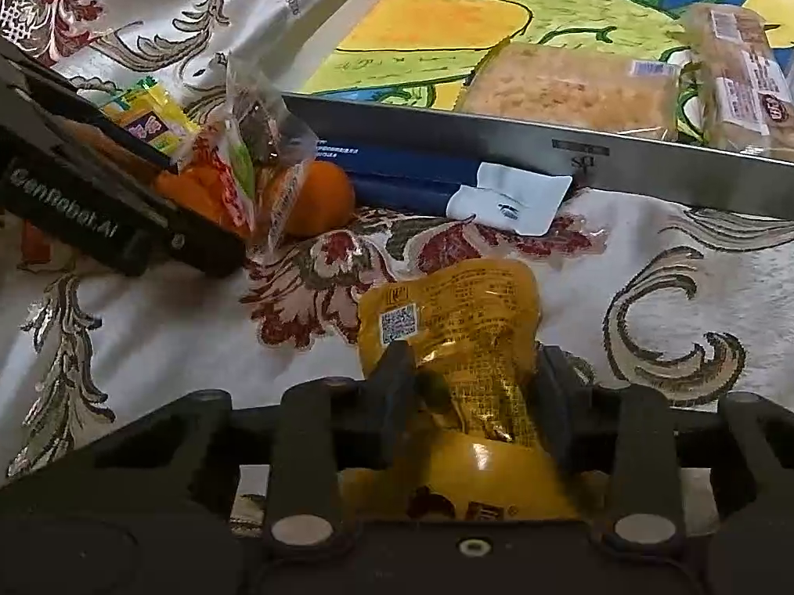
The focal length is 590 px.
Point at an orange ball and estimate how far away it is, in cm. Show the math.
Location: (326, 198)
Opposite edges: (312, 236), (339, 166)
Apparent span = sqrt((339 - 312)^2 + (236 - 166)^2) = 75 px
Actual span: about 2.9 cm
Depth = focal length * actual span / apparent span = 590 * 2.9 / 75 = 22.8 cm
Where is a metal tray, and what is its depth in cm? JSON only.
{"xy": [701, 177], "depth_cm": 21.8}
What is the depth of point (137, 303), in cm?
18.6
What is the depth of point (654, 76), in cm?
26.6
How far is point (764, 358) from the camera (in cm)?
15.7
